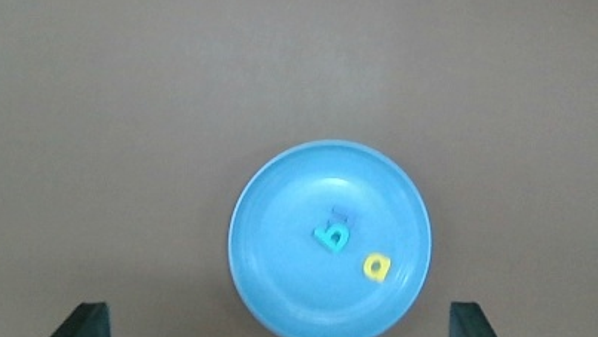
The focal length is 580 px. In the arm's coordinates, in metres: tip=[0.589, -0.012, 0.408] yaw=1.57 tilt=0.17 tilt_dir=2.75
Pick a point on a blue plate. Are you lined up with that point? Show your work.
Blue plate: pixel (282, 256)
Going straight down, the gripper lands at: (282, 190)
Gap right in the picture ≈ -0.001 m
Gap up in the picture ≈ -0.065 m
Picture right, in the arm's axes = (cos(yaw), sin(yaw)) = (cos(1.57), sin(1.57)) = (0.001, 1.000)
Picture up, in the arm's axes = (-sin(yaw), cos(yaw)) = (-1.000, 0.001)
Move = gap right × picture right + gap up × picture up = -0.001 × (0.001, 1.000) + (-0.065) × (-1.000, 0.001) = (0.065, -0.001) m
Goal = tip + move = (0.589, -0.012) + (0.065, -0.001) = (0.654, -0.013) m
Distance to move = √(0.065² + (-0.001)²) = 0.065 m
Lined up (within 0.02 m)? 0.065 ≥ 0.02, so no
